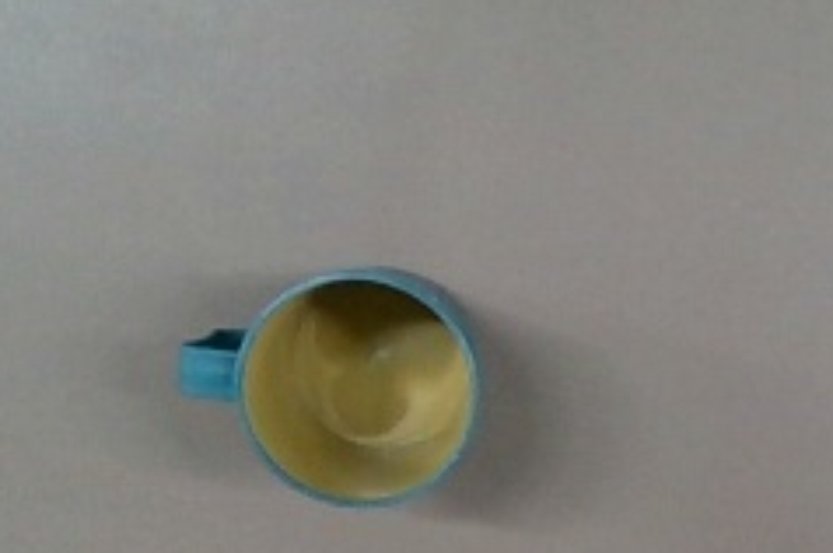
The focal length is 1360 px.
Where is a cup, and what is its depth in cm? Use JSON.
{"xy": [351, 379], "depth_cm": 55.7}
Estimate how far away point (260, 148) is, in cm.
54.4
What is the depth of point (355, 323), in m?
0.552
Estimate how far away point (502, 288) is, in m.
0.552
